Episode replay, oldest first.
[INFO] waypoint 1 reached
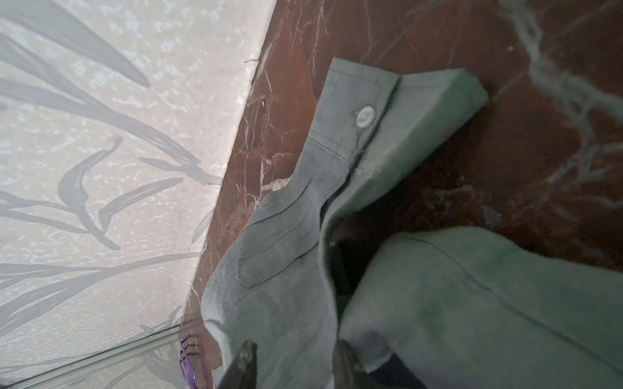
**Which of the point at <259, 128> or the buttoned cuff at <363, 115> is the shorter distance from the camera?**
The buttoned cuff at <363, 115>.

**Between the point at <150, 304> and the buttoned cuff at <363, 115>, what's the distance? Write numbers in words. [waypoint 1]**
Sixty-six centimetres.

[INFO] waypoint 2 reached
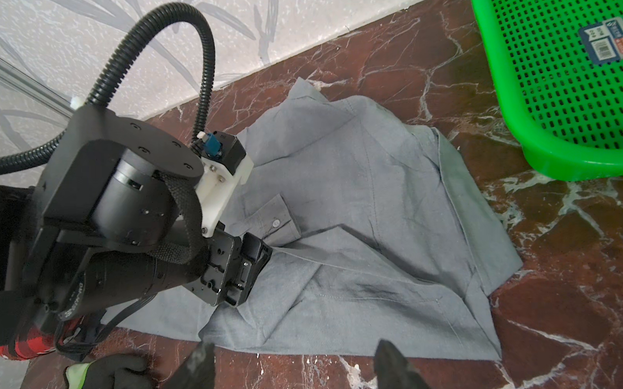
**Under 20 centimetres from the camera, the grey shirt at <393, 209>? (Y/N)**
N.

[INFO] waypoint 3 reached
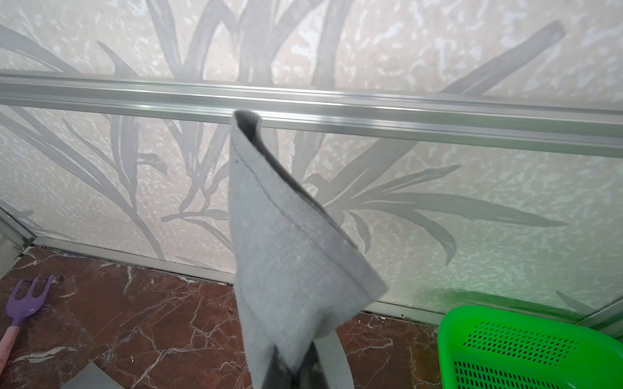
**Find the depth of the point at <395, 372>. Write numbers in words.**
Forty-four centimetres.

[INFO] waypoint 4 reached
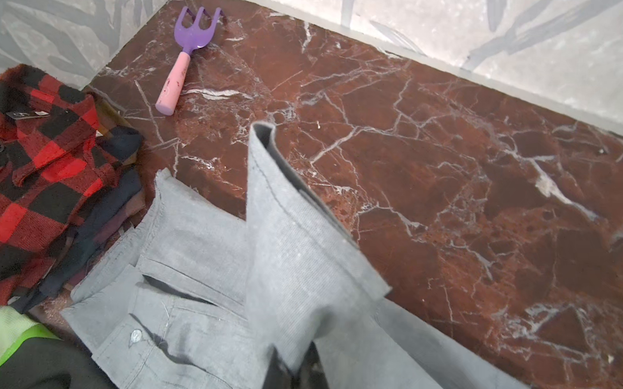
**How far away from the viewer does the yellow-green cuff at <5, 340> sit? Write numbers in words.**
Twenty-eight centimetres.

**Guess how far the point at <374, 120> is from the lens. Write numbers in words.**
Thirty-seven centimetres.

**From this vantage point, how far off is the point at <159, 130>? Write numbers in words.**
Thirty-nine centimetres.

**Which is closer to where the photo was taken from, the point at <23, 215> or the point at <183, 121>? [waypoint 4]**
The point at <23, 215>.

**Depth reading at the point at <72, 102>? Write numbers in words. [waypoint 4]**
Thirty-one centimetres.

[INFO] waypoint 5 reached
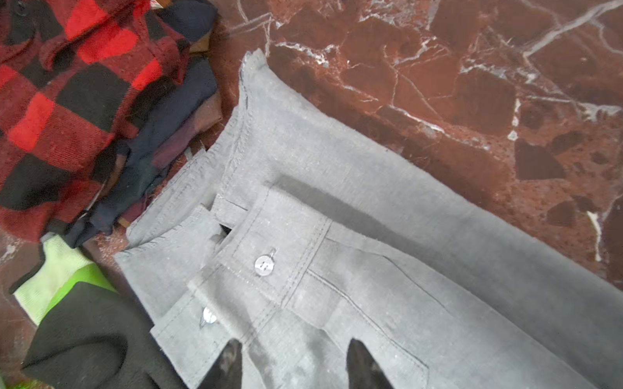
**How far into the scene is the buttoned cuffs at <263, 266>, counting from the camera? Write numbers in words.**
Seventeen centimetres.

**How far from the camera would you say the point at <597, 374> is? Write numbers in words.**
Fifteen centimetres.

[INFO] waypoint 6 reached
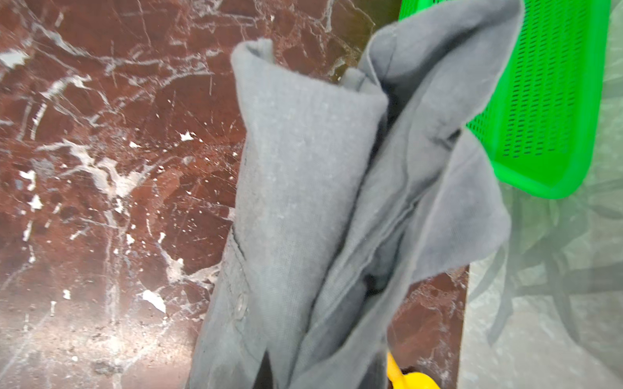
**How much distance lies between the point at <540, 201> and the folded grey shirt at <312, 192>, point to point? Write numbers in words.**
Forty-three centimetres.

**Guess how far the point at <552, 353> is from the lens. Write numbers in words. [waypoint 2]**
Twenty-four centimetres.

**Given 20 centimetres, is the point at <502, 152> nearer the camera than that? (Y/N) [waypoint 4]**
N.

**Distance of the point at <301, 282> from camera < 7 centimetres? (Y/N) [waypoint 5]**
N.

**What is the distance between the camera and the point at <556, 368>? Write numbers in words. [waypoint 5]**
Fourteen centimetres.

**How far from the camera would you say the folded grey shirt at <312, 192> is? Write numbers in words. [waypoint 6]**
Nine centimetres.

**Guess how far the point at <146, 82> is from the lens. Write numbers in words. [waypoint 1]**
Twenty-five centimetres.

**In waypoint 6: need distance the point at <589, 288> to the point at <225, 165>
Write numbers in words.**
Forty-three centimetres.

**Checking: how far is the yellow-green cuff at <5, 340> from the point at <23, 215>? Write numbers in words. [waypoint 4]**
Sixteen centimetres.

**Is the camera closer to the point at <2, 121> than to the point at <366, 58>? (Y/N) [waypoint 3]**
N.

